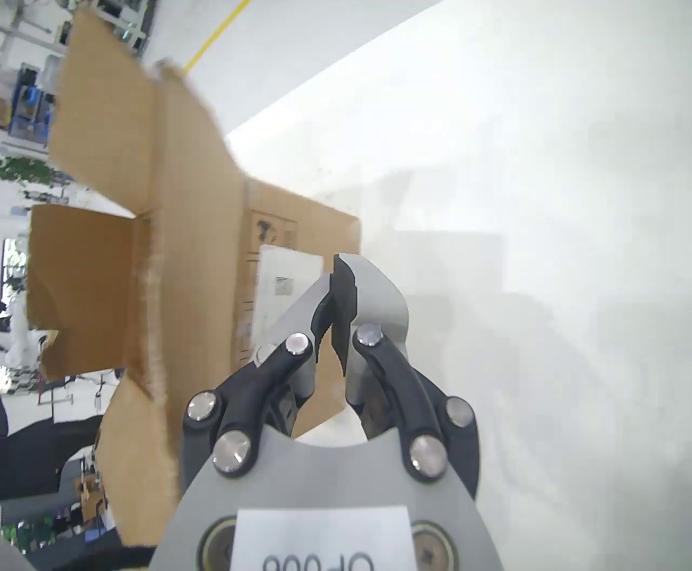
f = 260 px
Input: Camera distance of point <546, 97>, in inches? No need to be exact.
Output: Its depth is about 8 in.
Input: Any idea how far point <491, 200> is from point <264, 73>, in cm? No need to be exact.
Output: It comes to 182 cm.
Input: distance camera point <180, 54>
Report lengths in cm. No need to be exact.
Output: Point <180, 54> sits about 241 cm away.
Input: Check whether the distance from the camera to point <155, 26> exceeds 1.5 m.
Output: Yes.
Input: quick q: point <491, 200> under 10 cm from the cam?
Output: No.
